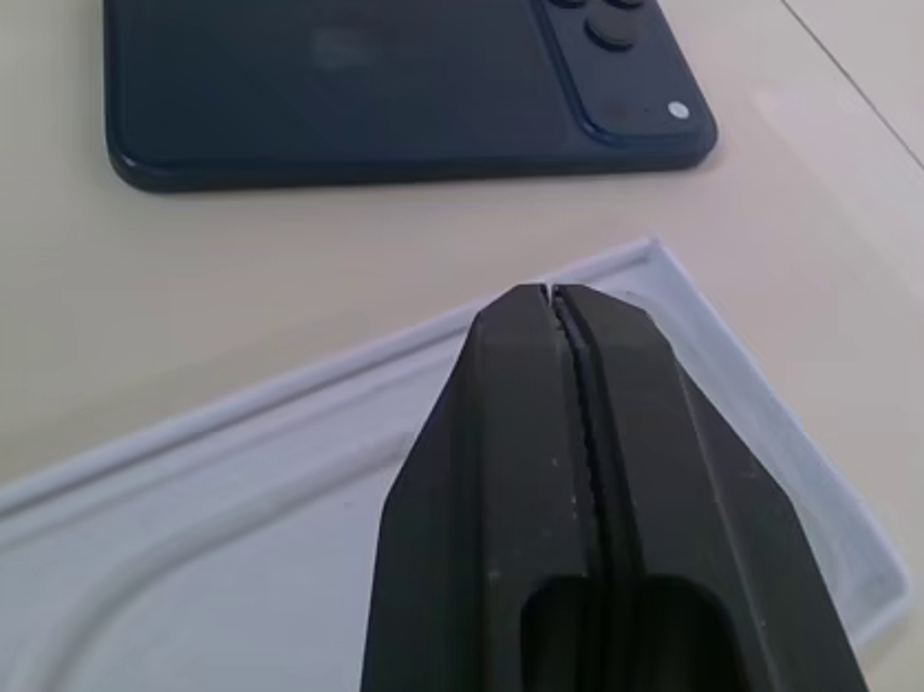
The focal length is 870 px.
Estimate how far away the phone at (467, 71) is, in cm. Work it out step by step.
Actual size ≈ 15.4 cm
Edges: (106, 71), (689, 71)
Apparent size = 689 - 106 = 583 px
Depth = focal length × actual size / apparent size = 870 × 15.4 / 583 = 23.0 cm
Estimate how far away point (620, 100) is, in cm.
23.5
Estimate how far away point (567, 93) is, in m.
0.23
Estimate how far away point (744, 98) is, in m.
0.26
